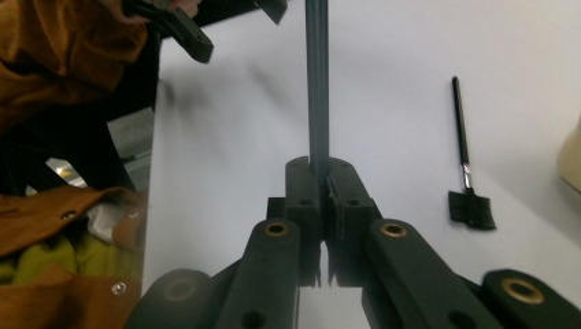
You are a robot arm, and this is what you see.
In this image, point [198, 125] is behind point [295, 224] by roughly 252 millimetres.
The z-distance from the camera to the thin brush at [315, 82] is 83 millimetres.
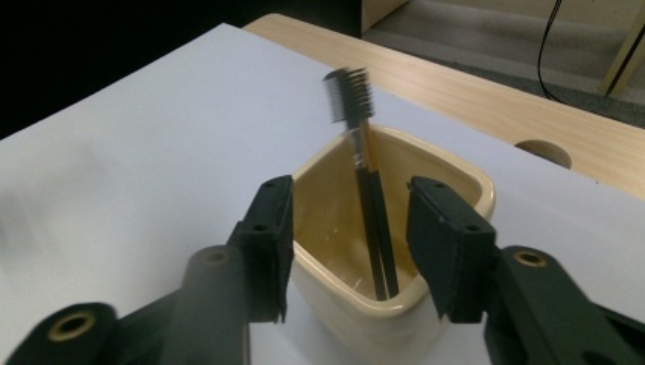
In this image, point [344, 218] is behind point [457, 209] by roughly 127 millimetres.
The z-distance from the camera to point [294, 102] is 390 millimetres.
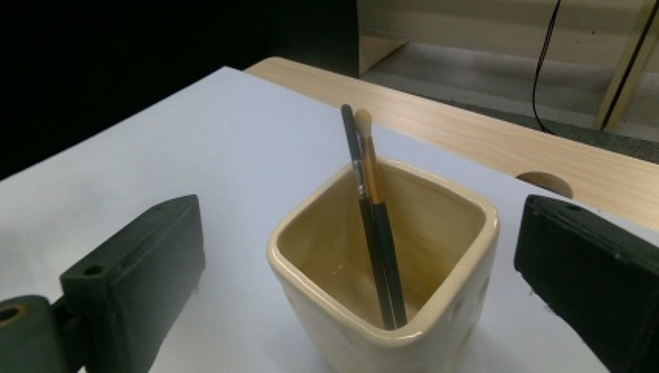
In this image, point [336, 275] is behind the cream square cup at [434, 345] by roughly 87 millimetres.
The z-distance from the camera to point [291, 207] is 323 millimetres.
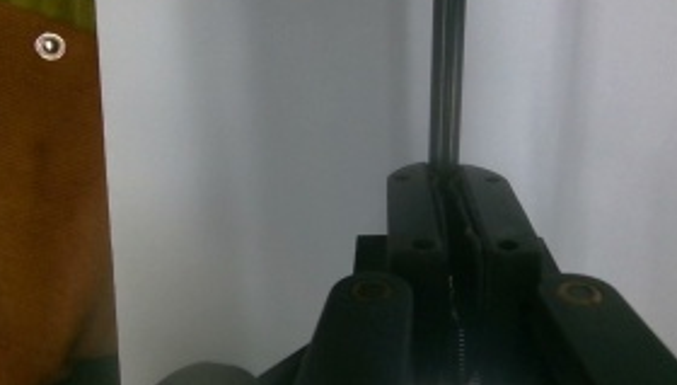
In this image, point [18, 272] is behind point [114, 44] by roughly 73 millimetres.
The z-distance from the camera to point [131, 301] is 181 millimetres.
